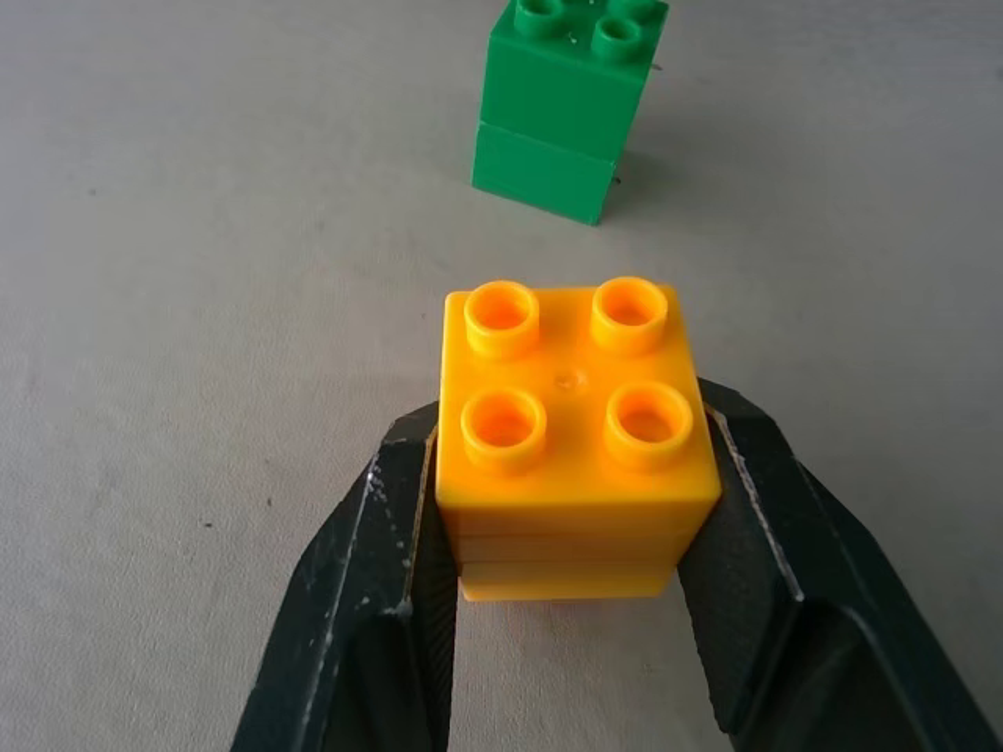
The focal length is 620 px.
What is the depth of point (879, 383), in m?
0.125
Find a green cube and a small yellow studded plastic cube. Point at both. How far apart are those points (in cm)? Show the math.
Green cube: pixel (561, 180), depth ~ 13.9 cm
Small yellow studded plastic cube: pixel (575, 473), depth ~ 7.1 cm
Difference across the image ~ 5.6 cm
Depth difference = 13.9 - 7.1 = 6.8 cm
Total distance = sqrt(difference across the image**2 + depth difference**2) = sqrt(5.6**2 + 6.8**2) = 8.8 cm
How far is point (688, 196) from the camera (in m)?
0.149
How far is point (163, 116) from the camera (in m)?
0.147
